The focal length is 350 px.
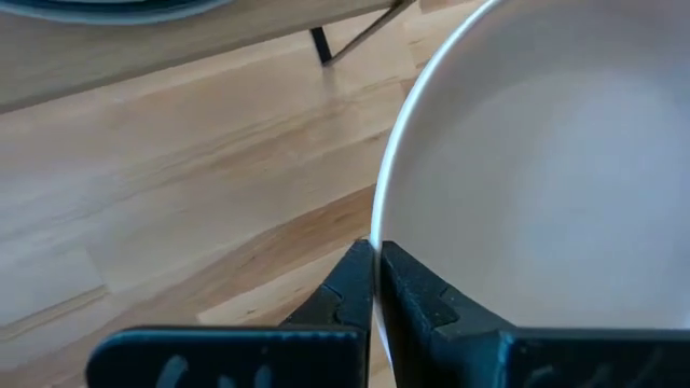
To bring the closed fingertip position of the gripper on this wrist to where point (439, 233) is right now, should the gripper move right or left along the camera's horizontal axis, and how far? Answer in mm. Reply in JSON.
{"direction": "right", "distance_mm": 23}

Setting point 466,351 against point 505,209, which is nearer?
point 466,351

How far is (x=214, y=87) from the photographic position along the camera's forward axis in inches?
10.95

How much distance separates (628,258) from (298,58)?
26.4 cm

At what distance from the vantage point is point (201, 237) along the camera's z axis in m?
0.288

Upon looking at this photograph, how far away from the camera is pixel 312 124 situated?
309 millimetres

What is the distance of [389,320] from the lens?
0.086m

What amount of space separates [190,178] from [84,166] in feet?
0.237

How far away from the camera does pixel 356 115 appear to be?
321mm

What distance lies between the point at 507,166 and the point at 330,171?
0.205m

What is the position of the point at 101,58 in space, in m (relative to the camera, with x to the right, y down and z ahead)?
(-0.093, -0.053, 0.131)

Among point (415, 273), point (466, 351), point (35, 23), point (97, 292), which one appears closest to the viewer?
point (466, 351)

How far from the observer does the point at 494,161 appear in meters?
0.127

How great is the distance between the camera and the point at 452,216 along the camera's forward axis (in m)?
0.126

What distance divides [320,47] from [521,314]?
0.848ft

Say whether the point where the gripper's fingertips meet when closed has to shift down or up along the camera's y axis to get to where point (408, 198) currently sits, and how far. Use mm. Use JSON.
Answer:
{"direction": "up", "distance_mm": 18}

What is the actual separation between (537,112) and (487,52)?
32 millimetres

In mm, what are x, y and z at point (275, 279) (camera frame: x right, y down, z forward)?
(-65, 74, 313)

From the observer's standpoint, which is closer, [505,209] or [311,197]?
[505,209]

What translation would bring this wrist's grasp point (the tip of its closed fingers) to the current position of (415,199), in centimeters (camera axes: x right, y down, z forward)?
(1.3, -1.8, 1.0)

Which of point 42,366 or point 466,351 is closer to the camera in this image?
point 466,351

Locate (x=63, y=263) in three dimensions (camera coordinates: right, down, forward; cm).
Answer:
(-21.2, 4.9, 25.7)

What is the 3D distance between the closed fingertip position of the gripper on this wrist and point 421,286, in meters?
0.036

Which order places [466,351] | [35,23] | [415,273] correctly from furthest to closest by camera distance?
[35,23]
[415,273]
[466,351]

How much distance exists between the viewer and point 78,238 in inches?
10.17

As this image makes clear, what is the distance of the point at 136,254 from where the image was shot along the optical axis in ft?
0.895

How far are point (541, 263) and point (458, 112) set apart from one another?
2.77 inches
